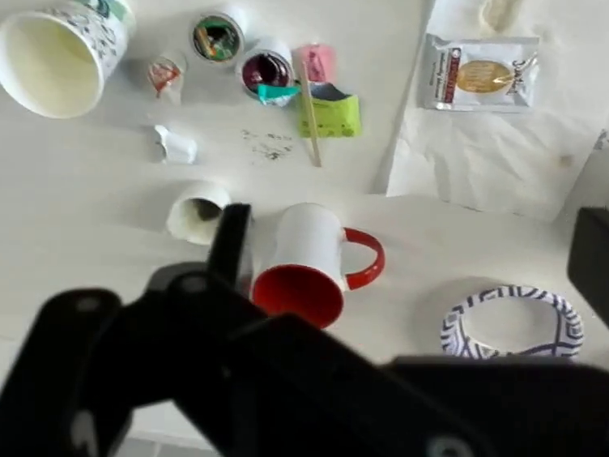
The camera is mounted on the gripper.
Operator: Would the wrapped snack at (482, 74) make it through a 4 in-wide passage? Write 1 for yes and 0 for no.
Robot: 1
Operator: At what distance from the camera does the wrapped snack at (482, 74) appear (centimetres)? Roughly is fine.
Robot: 52 cm
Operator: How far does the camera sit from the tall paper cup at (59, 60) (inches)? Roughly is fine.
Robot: 19 in
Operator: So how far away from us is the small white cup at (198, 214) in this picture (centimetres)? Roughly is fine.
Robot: 63 cm
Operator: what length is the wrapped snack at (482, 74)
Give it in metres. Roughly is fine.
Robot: 0.10 m
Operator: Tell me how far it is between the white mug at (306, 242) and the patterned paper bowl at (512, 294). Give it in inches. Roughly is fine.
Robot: 10 in
